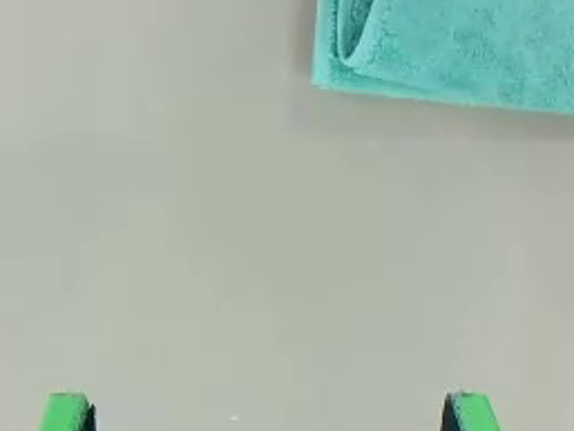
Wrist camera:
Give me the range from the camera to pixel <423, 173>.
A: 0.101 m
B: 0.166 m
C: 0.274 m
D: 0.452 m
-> D
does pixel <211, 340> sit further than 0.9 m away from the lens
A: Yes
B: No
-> B
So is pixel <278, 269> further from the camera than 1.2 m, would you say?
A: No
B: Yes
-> A
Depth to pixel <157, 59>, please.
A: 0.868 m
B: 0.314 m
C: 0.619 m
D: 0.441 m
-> D
